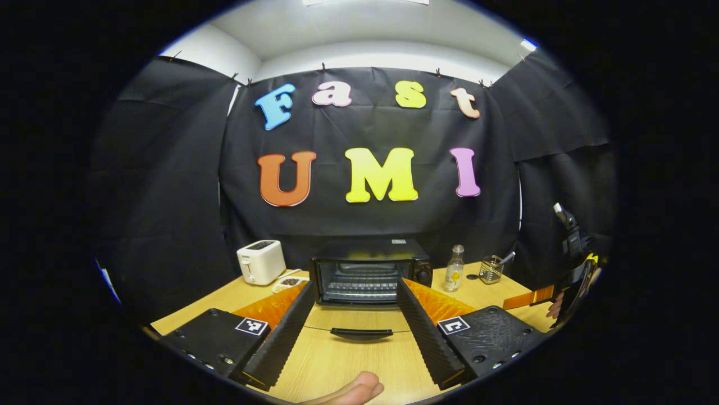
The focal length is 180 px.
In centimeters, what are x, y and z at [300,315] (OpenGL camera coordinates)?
(-4.0, -8.8, -10.0)

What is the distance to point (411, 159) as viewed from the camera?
0.808m

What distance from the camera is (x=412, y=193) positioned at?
806mm

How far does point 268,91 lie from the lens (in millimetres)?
804

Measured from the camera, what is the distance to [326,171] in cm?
81.4

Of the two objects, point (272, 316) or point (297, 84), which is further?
point (297, 84)

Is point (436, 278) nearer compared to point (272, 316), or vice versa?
point (272, 316)

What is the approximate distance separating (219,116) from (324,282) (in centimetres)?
107.3

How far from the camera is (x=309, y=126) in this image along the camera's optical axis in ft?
2.688

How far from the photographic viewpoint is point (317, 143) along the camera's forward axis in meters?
0.821

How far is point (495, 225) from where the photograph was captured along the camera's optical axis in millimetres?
745

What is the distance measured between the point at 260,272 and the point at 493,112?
1.523 m

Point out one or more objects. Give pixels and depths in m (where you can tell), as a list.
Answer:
- clear bottle (453,269)
- black electric oven (371,269): 0.649 m
- wire holder (491,269)
- white toaster (261,261): 0.544 m
- small dish (287,282): 0.583 m
- door handle (362,333): 0.303 m

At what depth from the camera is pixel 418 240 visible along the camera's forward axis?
0.790m

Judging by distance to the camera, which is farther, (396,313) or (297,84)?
(297,84)

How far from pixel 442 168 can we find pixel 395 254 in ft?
1.906

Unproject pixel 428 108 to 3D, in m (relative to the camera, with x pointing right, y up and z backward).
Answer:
(0.393, 0.612, -0.795)

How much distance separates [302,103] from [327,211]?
696 mm
